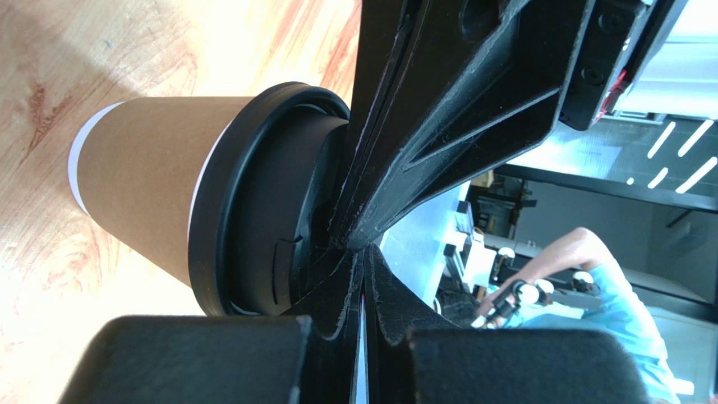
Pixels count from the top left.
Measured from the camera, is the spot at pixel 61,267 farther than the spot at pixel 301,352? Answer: Yes
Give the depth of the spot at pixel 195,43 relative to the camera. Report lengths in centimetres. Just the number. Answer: 18.0
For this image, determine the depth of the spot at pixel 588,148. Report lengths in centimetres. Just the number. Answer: 394.3
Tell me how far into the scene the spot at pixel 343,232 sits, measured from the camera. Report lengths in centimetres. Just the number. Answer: 11.6
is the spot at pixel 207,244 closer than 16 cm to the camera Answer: Yes
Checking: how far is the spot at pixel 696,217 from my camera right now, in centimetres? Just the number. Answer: 354.3
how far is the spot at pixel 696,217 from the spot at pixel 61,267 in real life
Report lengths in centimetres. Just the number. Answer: 480.0
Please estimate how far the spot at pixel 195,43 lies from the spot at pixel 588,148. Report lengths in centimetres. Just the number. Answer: 456.6
